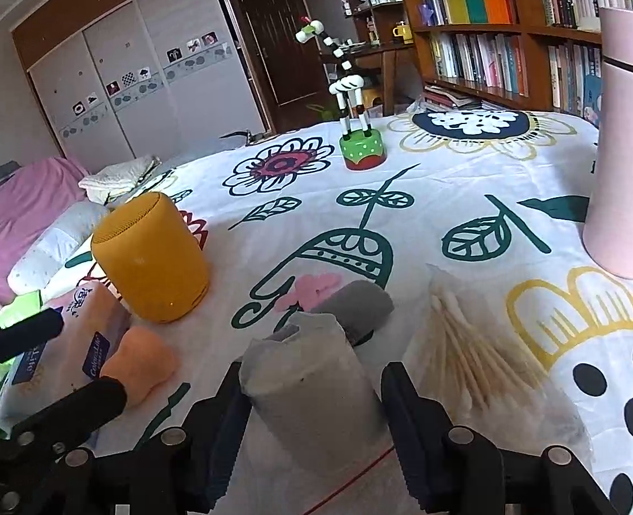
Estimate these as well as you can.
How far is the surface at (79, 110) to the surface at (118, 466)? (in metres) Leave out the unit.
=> 4.10
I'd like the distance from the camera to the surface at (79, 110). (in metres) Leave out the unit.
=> 2.83
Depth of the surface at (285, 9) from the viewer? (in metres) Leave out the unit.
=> 4.21
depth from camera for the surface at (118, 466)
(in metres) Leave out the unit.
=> 0.06
